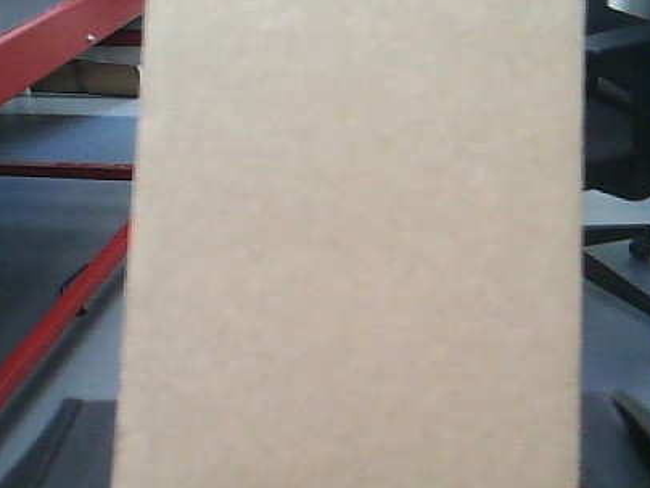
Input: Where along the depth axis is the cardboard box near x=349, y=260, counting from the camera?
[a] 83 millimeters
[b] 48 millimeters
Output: [a] 83 millimeters
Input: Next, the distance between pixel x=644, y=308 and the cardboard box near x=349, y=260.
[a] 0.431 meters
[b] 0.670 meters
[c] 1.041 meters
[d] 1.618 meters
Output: [d] 1.618 meters
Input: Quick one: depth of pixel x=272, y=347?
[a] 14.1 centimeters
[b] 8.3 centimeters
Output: [b] 8.3 centimeters
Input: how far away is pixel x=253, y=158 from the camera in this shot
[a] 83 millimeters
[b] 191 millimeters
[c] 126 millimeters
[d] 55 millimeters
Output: [a] 83 millimeters
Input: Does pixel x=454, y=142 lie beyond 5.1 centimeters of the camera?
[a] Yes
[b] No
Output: [a] Yes
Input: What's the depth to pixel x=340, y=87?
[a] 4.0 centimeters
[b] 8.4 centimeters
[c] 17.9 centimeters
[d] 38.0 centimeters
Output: [b] 8.4 centimeters
